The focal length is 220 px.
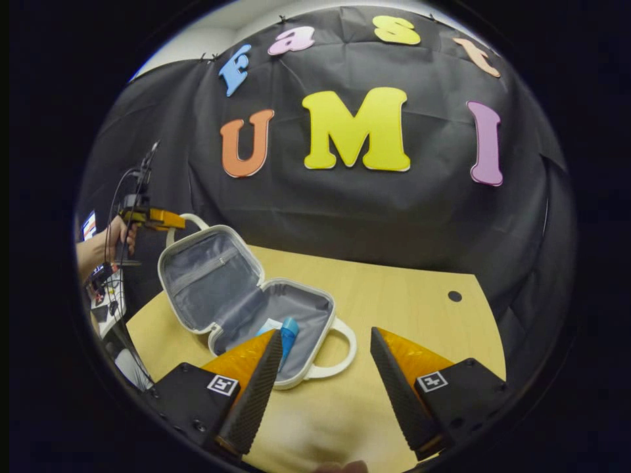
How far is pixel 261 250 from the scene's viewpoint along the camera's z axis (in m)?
0.922

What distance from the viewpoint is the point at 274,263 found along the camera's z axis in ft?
2.634

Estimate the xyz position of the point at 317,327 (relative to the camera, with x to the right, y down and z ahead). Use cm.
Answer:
(0.3, 24.3, 44.4)

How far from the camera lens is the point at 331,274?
0.700m

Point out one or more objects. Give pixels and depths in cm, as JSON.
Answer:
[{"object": "blue bottle", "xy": [289, 332], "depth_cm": 41.3}, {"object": "suitcase", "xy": [246, 309], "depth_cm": 44.4}, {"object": "lid", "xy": [206, 276], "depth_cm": 42.9}, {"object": "wooden table", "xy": [417, 309], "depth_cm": 49.6}]

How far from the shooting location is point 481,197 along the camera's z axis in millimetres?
505

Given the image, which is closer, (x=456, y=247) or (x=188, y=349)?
(x=188, y=349)

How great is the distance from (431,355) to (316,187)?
2.363ft

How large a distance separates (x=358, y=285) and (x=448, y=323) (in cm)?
31.3

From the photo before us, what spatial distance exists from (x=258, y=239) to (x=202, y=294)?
1.974 feet

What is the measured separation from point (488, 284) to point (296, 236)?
864mm

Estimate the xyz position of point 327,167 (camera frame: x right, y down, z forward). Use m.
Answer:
(0.039, -0.285, 0.711)

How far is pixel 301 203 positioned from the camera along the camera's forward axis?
802 mm

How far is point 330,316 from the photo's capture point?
402mm

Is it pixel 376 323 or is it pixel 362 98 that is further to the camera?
pixel 362 98

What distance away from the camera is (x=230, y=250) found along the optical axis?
19.91 inches

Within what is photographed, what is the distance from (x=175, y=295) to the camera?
35.1cm

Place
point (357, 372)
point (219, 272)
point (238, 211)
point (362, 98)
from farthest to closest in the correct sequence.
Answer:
point (238, 211) > point (362, 98) > point (219, 272) > point (357, 372)
